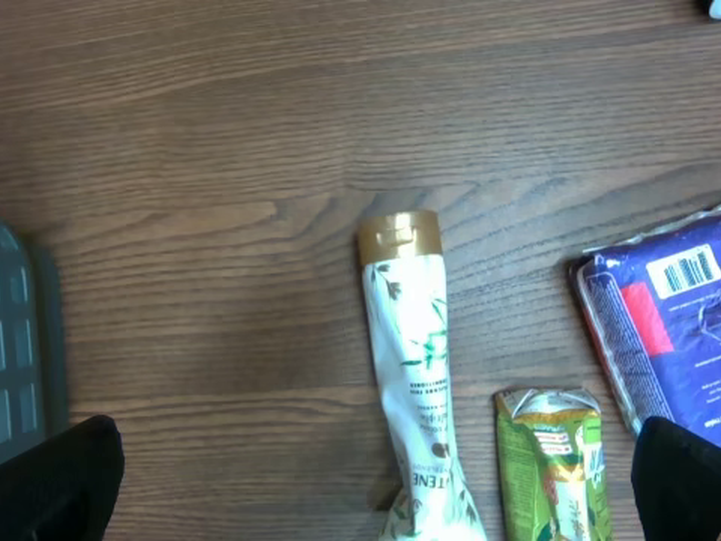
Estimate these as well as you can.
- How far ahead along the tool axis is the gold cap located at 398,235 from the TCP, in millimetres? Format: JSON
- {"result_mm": 178}
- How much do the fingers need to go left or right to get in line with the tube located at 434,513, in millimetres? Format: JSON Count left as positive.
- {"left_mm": -35}
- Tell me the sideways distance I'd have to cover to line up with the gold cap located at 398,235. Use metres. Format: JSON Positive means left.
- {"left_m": -0.017}
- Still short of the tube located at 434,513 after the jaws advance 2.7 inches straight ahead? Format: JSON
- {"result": true}
